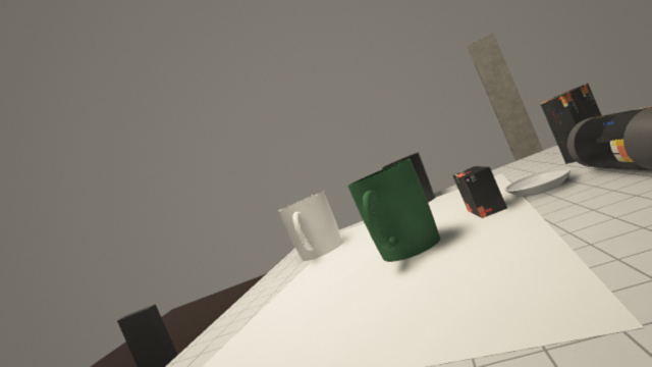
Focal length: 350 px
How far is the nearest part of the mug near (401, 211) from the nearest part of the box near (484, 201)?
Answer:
0.052 meters
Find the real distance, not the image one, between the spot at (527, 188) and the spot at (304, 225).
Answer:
0.344 meters
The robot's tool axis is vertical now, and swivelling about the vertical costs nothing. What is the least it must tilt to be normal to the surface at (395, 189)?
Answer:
90°
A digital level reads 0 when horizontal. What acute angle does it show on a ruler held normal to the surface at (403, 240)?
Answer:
4°
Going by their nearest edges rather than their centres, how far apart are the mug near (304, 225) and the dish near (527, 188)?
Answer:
0.286 meters
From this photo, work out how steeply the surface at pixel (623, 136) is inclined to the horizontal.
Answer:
62°
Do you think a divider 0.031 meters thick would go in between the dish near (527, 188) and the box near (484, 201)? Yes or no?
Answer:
no
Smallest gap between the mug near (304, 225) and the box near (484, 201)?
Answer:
0.232 meters
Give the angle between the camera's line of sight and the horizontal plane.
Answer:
0°
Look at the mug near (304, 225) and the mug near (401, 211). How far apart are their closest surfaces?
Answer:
0.152 meters
